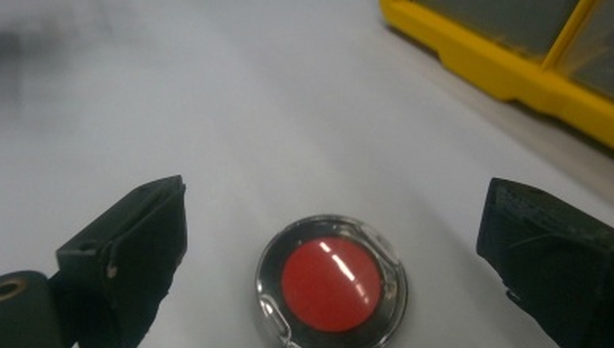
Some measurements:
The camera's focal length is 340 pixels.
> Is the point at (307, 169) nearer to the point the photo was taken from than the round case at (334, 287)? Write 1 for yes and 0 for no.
0
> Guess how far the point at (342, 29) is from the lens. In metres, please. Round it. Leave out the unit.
0.29
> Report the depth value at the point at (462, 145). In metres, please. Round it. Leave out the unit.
0.20
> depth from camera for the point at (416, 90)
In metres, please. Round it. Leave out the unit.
0.23
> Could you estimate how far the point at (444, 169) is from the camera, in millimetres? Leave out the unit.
189
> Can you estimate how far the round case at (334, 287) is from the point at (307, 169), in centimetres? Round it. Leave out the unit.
7
